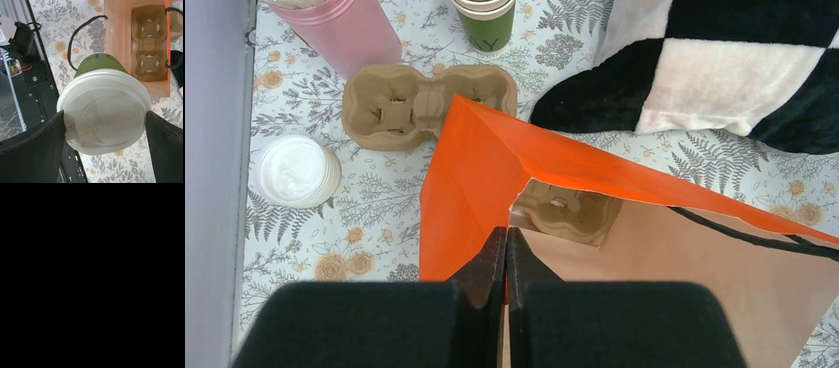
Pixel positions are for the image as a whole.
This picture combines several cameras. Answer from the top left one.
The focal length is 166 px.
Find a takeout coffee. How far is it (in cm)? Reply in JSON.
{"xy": [107, 95], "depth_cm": 13.3}
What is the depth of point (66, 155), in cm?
50.0
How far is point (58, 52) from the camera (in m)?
0.570
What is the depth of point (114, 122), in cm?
14.5
